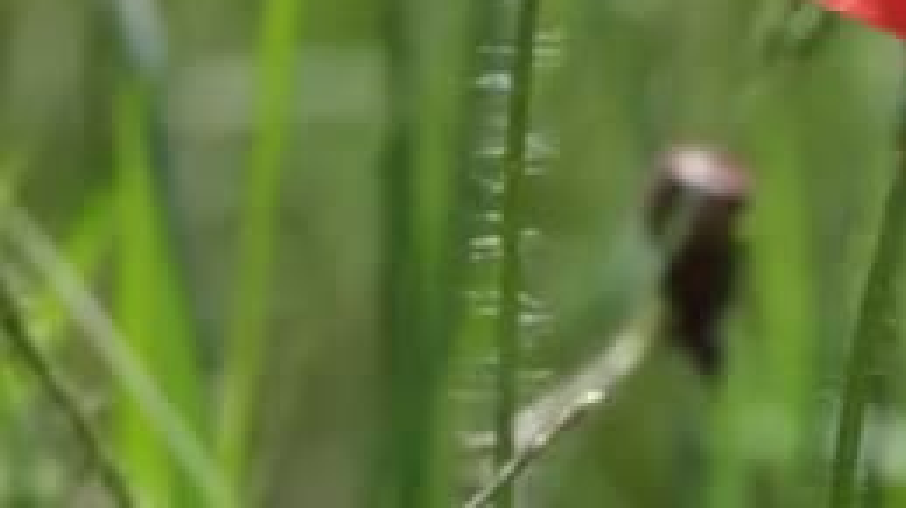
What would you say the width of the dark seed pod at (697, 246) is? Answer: That'd be about 7 millimeters.
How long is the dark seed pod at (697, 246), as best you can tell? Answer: 20 millimeters, roughly.
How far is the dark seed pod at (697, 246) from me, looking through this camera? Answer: Around 580 millimeters.
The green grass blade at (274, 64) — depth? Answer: Its depth is about 661 millimeters.
